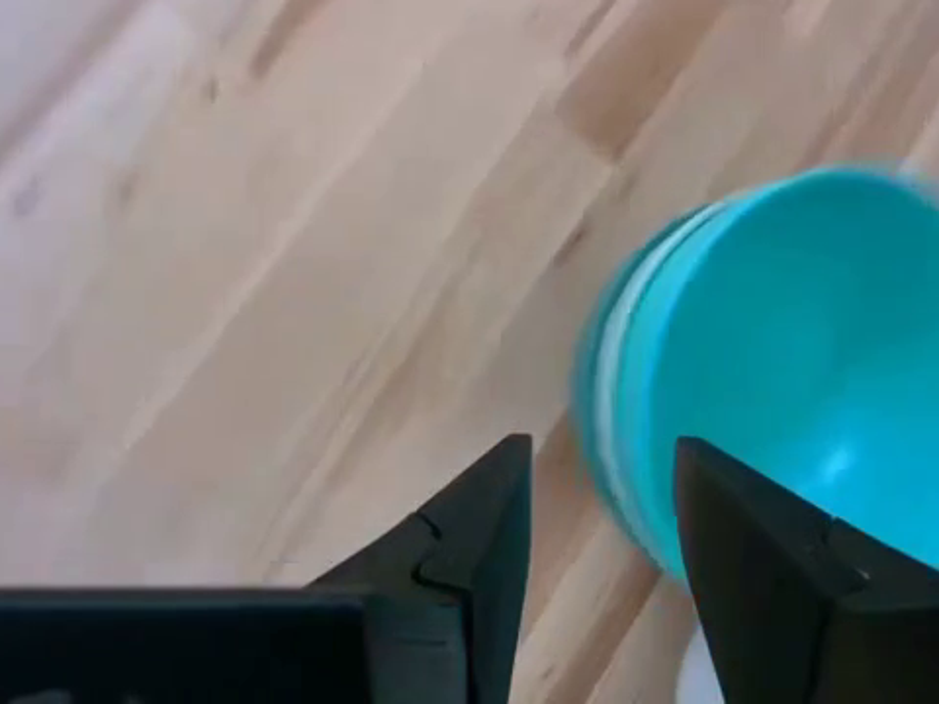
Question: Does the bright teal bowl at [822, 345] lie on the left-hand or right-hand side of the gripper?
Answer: right

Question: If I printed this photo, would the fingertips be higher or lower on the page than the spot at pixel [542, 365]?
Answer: lower

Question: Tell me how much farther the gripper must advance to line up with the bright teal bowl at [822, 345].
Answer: ~14.3 centimetres

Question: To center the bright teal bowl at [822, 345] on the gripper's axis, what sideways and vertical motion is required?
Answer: right: 9.6 centimetres, then down: 2.6 centimetres

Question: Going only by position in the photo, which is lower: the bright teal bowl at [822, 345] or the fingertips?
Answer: the fingertips

